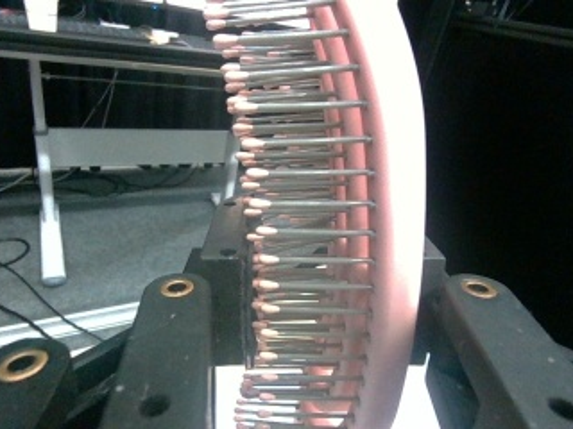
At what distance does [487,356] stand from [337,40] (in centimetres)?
6.0

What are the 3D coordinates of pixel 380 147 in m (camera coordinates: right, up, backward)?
(0.017, 0.012, -0.070)

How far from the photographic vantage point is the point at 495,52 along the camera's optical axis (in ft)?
3.696

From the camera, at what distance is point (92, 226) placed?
1.559 metres

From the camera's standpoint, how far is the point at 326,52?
0.075m

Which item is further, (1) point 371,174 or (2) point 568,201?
(2) point 568,201

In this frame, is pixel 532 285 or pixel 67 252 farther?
pixel 67 252

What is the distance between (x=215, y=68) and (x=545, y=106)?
2.786 feet

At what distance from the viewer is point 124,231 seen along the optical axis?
1576 mm

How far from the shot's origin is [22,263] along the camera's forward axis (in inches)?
50.69

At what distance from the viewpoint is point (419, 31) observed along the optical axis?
4.096ft

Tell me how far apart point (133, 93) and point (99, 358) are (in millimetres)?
1759

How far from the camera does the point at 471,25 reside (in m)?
1.155

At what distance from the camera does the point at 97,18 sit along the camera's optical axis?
1.288m

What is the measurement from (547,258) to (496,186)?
23.4 cm

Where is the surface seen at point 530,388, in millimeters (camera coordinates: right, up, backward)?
(33, -24, -54)

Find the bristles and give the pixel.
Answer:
(301, 233)

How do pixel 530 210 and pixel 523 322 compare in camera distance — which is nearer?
pixel 523 322
